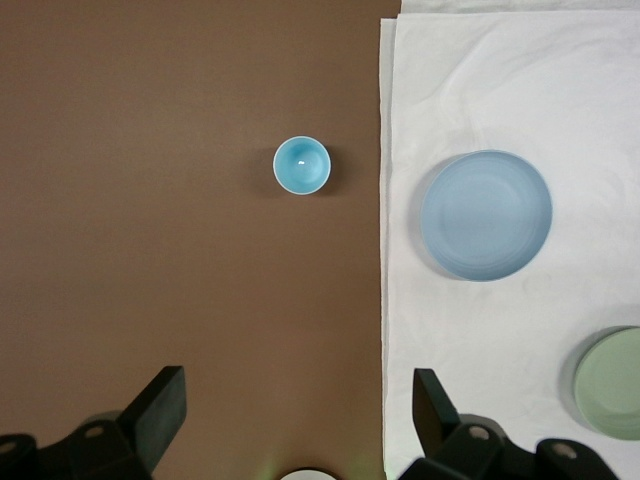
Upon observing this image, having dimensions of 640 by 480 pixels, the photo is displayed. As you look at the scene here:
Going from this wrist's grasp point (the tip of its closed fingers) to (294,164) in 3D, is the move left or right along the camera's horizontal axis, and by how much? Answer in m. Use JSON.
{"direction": "left", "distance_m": 0.033}

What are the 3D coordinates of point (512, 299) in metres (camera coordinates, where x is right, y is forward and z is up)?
(0.305, 0.622, -0.089)

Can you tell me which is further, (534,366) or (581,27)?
(534,366)

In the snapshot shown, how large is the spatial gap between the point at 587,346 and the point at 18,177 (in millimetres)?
958

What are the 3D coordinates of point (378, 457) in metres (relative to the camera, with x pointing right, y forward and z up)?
(0.097, 0.677, -0.375)

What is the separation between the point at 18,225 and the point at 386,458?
0.730 m

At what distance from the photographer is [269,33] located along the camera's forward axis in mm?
562

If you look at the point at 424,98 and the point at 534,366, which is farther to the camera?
the point at 534,366

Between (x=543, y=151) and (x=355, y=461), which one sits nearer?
(x=543, y=151)

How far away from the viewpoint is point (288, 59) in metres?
0.568

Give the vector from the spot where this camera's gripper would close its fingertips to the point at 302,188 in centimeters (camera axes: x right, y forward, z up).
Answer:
(-2.0, 41.0, 14.5)

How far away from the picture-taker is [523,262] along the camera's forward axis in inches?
23.39

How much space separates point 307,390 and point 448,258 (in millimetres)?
322

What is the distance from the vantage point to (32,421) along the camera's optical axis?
67.9 cm

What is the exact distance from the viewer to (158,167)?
1.969 ft

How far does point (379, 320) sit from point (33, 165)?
60.2 cm

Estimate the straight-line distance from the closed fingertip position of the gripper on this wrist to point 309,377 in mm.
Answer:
516

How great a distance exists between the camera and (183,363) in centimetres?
65.5

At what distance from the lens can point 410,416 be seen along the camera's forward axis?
0.659 meters

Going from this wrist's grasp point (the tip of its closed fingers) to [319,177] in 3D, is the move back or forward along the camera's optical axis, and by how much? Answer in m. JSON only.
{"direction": "forward", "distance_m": 0.421}

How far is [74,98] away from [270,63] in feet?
0.999

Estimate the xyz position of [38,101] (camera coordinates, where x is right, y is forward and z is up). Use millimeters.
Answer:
(-434, 586, 218)

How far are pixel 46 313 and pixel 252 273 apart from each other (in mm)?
358

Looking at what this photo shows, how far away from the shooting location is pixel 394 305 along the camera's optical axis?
62.8cm

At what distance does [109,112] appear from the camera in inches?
23.11
